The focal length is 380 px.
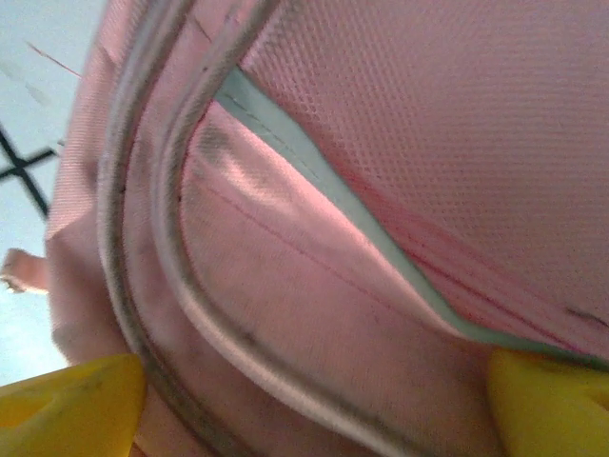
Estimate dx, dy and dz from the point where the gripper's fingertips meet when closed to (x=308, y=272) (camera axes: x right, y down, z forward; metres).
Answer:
(-0.001, -0.024, 0.004)

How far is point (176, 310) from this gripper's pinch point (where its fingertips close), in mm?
37

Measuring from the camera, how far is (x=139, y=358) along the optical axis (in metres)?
0.090

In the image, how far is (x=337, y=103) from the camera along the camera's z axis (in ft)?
0.301

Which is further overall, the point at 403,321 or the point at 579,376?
the point at 403,321

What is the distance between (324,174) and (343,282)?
2.8cm

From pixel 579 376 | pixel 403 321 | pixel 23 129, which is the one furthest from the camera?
pixel 23 129

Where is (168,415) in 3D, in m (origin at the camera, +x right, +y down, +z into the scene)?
(-0.033, 0.044, 0.090)

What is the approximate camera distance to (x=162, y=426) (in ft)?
0.293

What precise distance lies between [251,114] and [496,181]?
0.204ft

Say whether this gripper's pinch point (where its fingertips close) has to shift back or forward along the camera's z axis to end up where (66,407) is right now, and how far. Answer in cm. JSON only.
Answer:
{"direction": "back", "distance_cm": 2.7}

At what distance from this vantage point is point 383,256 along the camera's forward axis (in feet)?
0.299

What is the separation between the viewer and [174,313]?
95 mm

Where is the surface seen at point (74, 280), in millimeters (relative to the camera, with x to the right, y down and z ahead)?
(-63, 13, 102)

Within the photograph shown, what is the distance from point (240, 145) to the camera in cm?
9.5

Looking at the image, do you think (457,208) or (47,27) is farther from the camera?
(47,27)

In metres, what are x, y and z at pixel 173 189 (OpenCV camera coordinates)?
(-0.034, -0.011, 0.098)

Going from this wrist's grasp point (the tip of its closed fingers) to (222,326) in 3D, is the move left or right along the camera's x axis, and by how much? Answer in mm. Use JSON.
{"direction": "left", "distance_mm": 22}

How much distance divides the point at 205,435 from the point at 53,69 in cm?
14.0

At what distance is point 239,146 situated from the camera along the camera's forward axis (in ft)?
0.311

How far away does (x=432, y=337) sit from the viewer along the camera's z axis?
9.3 cm

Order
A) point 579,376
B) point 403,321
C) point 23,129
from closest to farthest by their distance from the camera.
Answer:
point 579,376, point 403,321, point 23,129

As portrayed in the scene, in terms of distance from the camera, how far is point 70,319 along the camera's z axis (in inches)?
3.92

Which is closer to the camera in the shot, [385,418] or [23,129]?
[385,418]

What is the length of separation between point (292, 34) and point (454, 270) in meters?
0.069

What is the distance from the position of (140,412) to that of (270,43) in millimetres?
95
